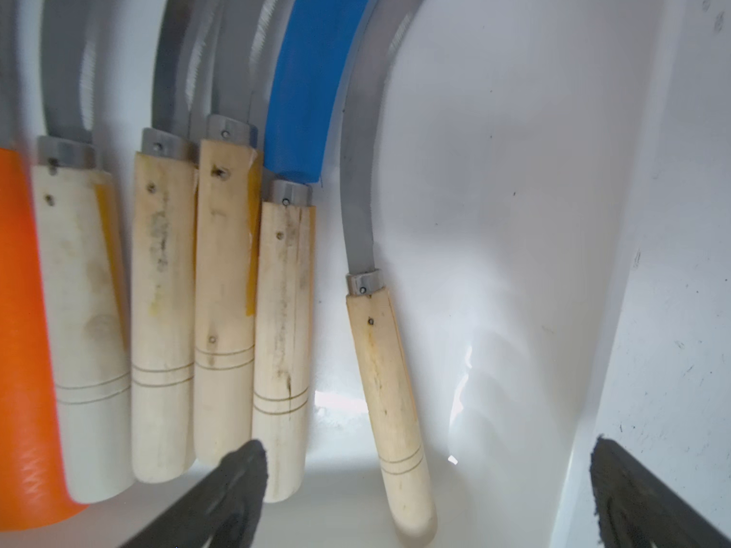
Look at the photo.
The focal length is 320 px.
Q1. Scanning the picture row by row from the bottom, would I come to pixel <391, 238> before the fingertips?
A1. No.

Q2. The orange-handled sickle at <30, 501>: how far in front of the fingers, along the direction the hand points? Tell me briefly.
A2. Something like 16 millimeters.

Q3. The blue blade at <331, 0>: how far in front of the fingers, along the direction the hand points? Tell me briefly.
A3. Something like 96 millimeters.

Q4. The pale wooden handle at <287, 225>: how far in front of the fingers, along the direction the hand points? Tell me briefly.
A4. Something like 67 millimeters.

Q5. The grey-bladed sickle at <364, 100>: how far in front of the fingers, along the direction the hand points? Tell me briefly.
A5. Something like 98 millimeters.

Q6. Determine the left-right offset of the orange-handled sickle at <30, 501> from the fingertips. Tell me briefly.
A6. 159 millimeters to the left or so.

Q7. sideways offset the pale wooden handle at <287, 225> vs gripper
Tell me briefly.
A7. 52 millimeters to the left or so.

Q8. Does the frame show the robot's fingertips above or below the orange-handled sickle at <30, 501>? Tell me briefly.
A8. In the frame, the robot's fingertips are above the orange-handled sickle at <30, 501>.

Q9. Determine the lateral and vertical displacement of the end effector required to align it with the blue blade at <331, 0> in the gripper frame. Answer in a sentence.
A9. Slide 32 millimeters to the left and 120 millimeters up.

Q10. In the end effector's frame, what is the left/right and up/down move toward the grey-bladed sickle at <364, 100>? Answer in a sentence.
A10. To line the gripper up with the grey-bladed sickle at <364, 100> in its own frame, it should move 21 millimeters to the left and 87 millimeters up.

